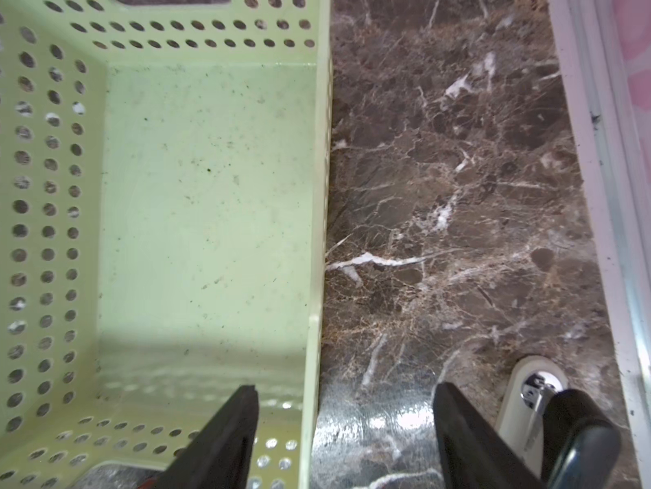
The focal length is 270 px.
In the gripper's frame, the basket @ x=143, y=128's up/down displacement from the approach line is 67 mm up.
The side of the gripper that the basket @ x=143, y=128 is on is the left.
